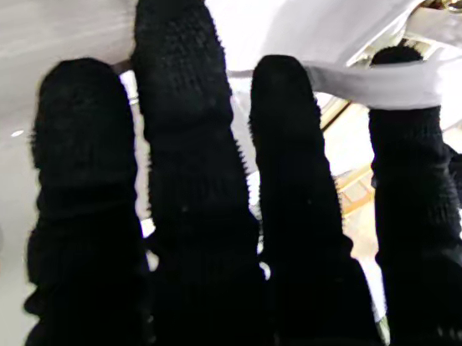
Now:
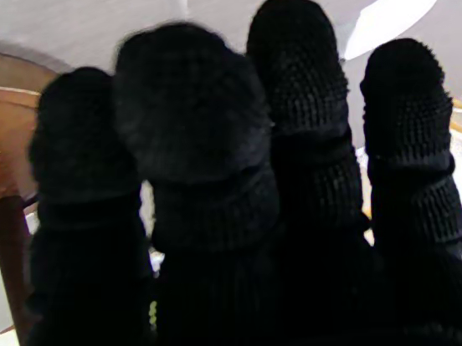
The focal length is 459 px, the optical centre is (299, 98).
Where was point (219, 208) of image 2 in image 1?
on the gripper
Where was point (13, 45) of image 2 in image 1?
out of view
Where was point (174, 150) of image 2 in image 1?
on the gripper
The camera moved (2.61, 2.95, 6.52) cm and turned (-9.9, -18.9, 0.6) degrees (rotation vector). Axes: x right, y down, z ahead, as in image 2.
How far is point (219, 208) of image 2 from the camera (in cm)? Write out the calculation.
Same point in image 1: it moves with the camera, so can't triangulate
Depth ≈ 7.1 cm
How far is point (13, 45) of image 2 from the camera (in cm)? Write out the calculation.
Same point in image 1: out of view, so can't triangulate
Depth ≈ 15.5 cm
